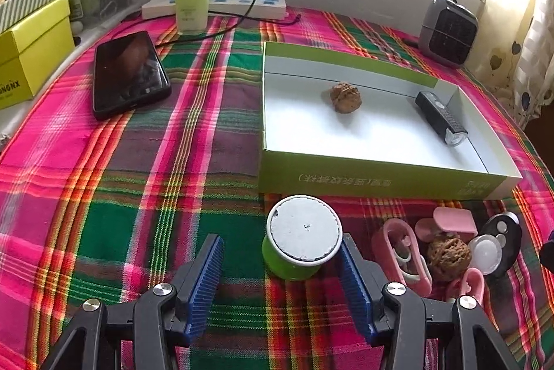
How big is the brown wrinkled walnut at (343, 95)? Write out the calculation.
Actual span ≈ 2.7 cm
Opposite edges: (338, 83), (352, 112)
Span in pixels = sqrt((352 - 338)^2 + (112 - 83)^2) = 32 px
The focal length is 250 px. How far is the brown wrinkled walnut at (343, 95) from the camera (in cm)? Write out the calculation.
Depth = focal length * actual span / span in pixels = 250 * 2.7 / 32 = 21.1 cm
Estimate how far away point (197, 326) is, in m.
0.07
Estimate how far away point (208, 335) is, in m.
0.10
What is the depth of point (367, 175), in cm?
13.9
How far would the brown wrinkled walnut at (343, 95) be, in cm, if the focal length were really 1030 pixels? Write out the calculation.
Depth = focal length * actual span / span in pixels = 1030 * 2.7 / 32 = 86.9 cm
